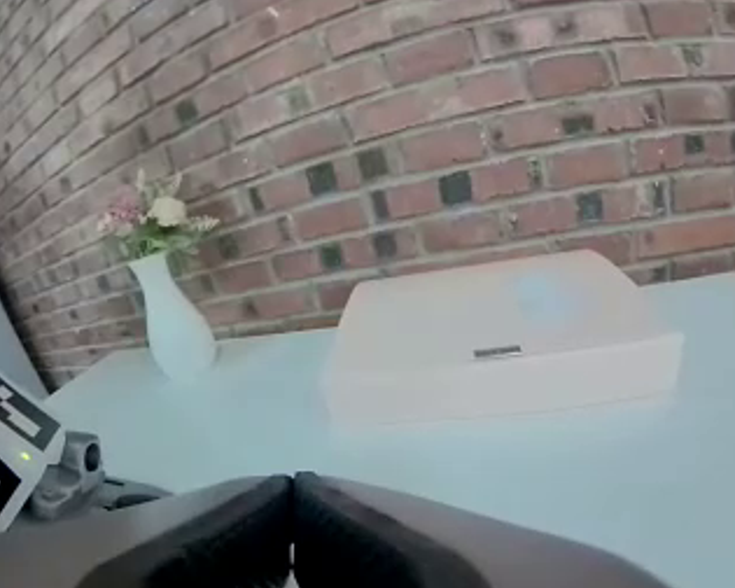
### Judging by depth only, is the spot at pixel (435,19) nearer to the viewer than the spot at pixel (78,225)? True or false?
true

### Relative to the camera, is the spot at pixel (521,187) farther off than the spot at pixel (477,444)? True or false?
true

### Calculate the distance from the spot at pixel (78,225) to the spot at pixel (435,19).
78.8 centimetres

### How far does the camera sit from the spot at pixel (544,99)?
42.2 centimetres

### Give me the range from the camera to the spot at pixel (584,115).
42.0 centimetres

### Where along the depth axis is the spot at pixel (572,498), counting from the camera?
22.2 centimetres

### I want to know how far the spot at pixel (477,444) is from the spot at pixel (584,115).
42.8 centimetres

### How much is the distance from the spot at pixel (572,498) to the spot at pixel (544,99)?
44.8 centimetres

